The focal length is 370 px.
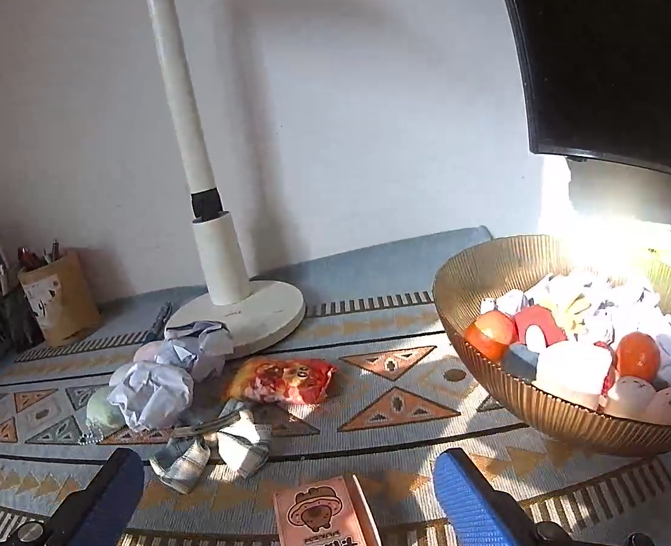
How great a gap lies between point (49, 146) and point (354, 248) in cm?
46.2

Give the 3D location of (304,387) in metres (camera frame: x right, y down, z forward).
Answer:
(-0.022, 0.082, 0.259)

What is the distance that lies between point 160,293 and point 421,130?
41.3cm

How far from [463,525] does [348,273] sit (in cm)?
39.0

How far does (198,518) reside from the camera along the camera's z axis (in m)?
0.17

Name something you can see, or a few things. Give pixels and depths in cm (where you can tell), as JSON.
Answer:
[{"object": "ribbed amber glass bowl", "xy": [579, 418]}, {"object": "pink cartoon card box", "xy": [323, 533], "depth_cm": 14.6}]

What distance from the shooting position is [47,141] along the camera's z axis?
15.72 inches

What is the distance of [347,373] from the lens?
0.977 ft

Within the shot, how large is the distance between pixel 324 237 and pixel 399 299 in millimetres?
131

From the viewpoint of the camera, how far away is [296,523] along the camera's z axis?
0.501 ft

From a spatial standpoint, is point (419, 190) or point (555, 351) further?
point (419, 190)

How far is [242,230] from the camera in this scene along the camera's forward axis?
47.1cm

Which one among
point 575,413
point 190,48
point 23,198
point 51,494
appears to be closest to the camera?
point 575,413

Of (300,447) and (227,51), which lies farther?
(227,51)

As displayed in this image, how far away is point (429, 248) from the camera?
469 millimetres

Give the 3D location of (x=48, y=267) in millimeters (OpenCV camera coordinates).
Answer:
(-364, -26, 381)

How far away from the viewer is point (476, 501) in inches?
3.04

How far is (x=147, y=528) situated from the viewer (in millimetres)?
166
